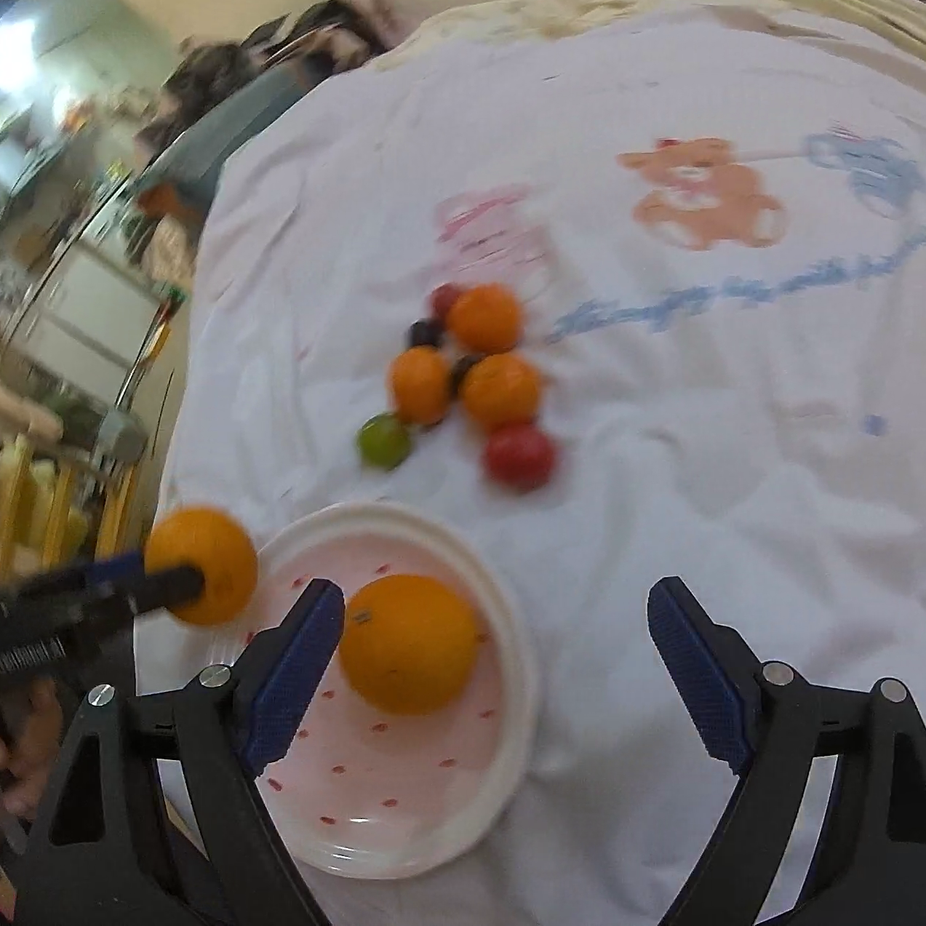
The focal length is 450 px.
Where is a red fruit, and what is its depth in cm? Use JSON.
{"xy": [519, 454], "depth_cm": 21.6}
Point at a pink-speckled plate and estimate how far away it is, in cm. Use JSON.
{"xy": [377, 796], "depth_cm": 17.4}
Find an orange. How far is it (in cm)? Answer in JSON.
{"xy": [410, 635], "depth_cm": 16.7}
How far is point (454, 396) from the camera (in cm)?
26.4
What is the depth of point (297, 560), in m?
0.244
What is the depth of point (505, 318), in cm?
24.9
